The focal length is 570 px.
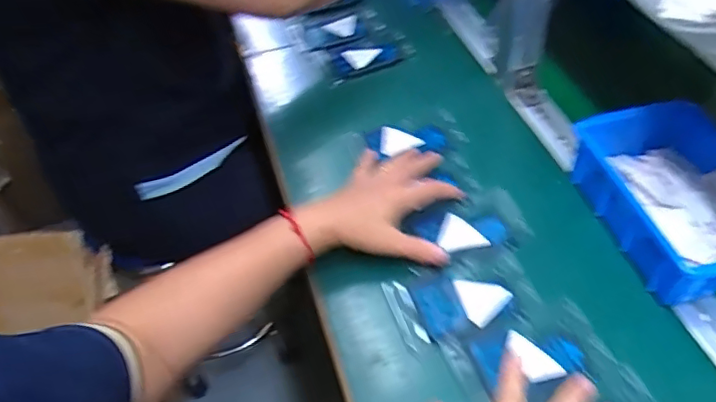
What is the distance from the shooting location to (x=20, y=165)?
4.404ft

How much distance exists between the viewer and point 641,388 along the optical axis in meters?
0.442

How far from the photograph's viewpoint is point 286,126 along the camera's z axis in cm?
86.3

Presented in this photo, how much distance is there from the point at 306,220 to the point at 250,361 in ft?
2.679

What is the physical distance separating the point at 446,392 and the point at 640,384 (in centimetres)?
15.7

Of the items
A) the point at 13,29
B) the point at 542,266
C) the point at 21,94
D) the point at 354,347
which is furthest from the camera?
the point at 21,94

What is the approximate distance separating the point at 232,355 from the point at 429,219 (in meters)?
0.820

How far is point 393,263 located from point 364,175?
103mm

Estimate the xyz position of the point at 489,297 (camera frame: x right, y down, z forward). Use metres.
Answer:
(0.121, 0.089, 0.513)

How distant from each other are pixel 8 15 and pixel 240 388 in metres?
0.820

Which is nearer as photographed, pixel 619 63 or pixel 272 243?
pixel 272 243

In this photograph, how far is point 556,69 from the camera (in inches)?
34.51

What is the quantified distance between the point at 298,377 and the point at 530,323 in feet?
2.746

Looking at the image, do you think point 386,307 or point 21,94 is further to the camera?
point 21,94

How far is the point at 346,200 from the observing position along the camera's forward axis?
0.555 meters

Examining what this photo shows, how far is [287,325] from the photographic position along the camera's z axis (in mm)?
1045

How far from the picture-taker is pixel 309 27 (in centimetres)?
84.6

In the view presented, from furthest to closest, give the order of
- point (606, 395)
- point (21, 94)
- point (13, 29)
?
point (21, 94) → point (13, 29) → point (606, 395)

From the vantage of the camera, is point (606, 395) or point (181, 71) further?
point (181, 71)

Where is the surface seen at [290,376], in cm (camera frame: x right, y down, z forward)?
(-14.8, 38.8, 123.6)

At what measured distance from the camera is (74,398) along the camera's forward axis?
1.226ft

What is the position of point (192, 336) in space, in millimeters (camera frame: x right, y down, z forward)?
(-141, 116, 484)

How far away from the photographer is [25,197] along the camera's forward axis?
1398mm
